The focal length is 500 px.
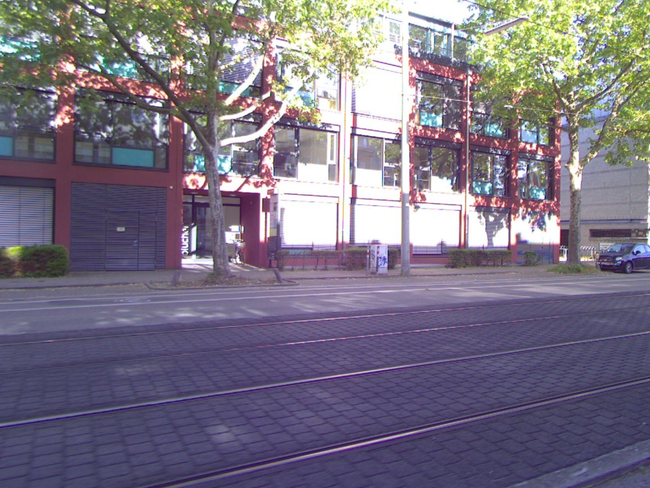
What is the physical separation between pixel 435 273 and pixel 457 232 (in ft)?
25.2

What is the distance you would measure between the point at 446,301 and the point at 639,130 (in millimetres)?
23589

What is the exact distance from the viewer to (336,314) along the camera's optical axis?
823 cm

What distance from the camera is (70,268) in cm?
1704

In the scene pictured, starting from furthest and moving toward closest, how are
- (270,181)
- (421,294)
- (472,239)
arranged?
1. (472,239)
2. (270,181)
3. (421,294)

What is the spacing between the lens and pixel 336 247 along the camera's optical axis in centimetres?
2088

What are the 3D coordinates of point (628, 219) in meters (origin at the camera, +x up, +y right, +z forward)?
(1.74, 22.26, 35.32)

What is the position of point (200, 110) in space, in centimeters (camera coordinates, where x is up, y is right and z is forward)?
(362, -348, 1403)

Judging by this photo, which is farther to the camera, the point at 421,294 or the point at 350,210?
the point at 350,210

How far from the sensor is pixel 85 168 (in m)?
17.9

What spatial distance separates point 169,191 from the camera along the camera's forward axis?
1930 cm

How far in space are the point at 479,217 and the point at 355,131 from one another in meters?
8.90

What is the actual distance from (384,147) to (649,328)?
2273cm

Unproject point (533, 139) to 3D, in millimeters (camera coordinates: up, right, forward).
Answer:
(5975, 12462, 28903)

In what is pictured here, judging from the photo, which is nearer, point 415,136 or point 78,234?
point 78,234

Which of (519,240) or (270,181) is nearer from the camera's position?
(270,181)

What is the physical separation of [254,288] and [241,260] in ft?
27.6

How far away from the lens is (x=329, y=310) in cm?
855

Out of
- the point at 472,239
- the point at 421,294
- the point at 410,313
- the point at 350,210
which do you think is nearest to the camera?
the point at 410,313

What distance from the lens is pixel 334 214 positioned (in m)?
22.9

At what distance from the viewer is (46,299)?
10.9m

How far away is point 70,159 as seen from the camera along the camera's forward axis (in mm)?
17699

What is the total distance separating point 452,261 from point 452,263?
11 cm
